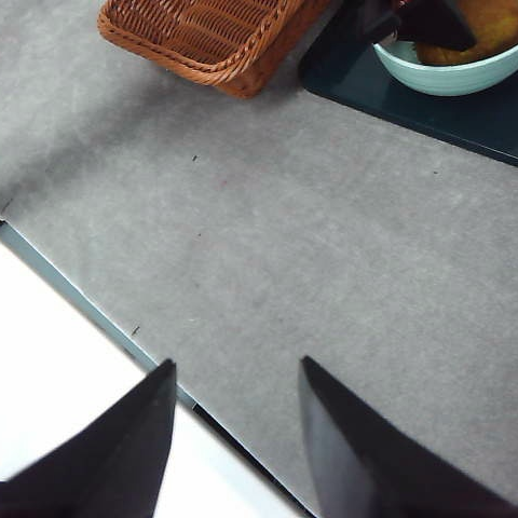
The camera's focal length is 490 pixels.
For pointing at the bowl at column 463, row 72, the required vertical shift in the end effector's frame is up.
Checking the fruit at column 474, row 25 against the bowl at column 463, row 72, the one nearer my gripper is the bowl.
